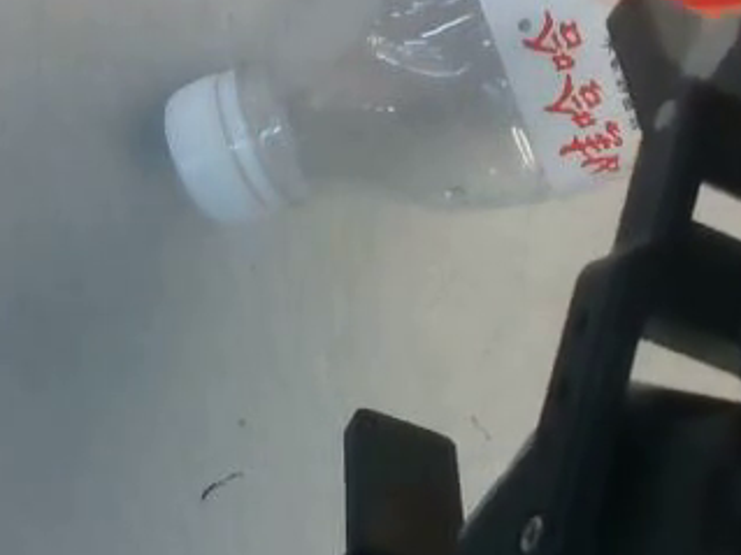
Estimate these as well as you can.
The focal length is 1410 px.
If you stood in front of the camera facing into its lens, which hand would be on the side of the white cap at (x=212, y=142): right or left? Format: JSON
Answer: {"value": "right"}
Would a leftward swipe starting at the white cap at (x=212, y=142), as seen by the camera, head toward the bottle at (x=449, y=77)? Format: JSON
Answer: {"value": "no"}
